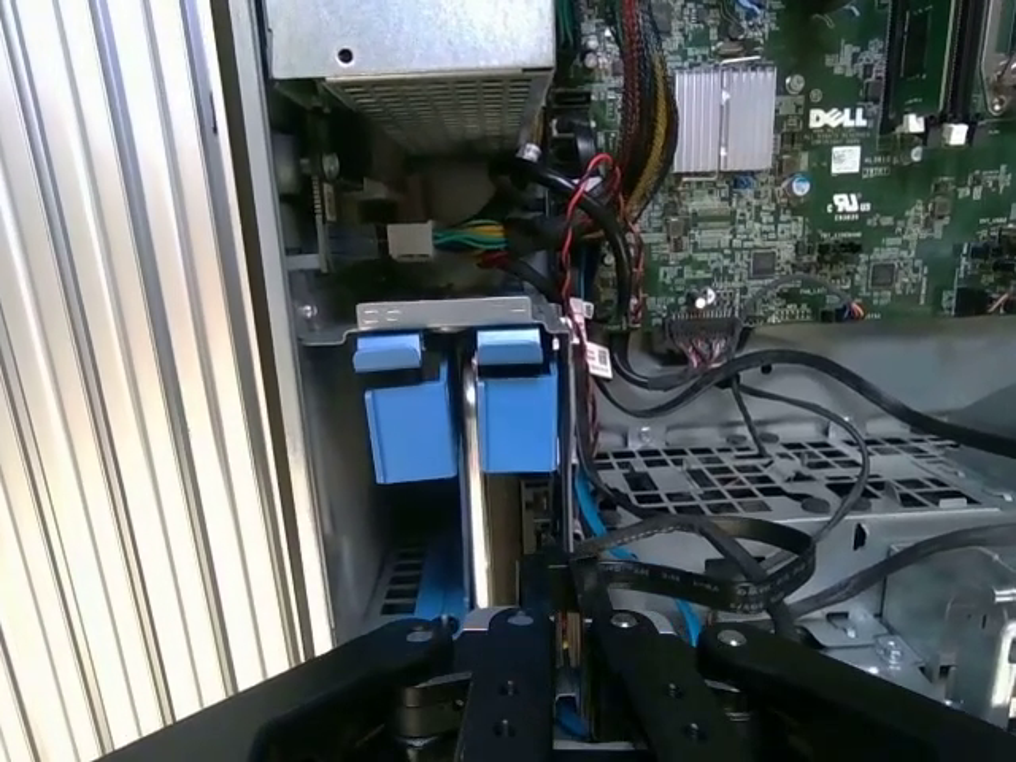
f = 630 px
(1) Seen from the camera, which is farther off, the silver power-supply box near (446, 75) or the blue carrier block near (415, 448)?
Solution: the blue carrier block
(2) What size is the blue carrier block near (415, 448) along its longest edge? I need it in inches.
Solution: 1.6 inches
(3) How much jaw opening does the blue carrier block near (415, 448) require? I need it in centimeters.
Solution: 2.2 centimeters
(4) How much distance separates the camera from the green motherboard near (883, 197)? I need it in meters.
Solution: 0.293 meters
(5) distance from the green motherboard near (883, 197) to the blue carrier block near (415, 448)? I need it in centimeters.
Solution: 26.0 centimeters
